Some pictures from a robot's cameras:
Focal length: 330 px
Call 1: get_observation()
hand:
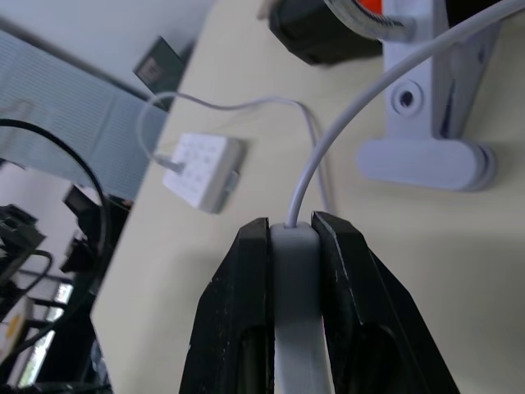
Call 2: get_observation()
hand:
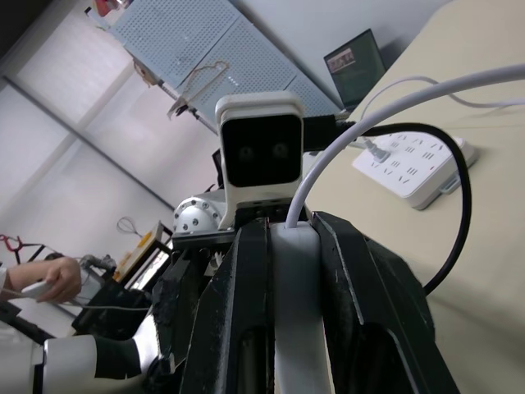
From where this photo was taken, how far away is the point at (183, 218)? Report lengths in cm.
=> 29.2 cm.
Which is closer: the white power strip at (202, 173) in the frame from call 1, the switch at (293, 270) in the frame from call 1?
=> The switch.
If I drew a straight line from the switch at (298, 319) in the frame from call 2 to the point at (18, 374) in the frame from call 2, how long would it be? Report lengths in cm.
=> 32.5 cm.
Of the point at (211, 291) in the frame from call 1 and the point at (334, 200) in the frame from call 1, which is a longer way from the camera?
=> The point at (334, 200) in the frame from call 1.
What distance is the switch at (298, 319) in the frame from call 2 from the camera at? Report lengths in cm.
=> 8.5 cm.
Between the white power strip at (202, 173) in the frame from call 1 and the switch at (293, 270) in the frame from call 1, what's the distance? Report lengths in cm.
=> 29.0 cm.
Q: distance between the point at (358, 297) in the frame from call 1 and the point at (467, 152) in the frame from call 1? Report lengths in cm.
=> 12.5 cm.
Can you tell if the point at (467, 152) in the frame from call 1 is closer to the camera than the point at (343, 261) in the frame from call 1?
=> No.
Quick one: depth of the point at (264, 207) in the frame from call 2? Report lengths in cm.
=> 18.5 cm.
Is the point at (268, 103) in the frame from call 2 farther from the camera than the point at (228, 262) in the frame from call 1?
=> Yes.
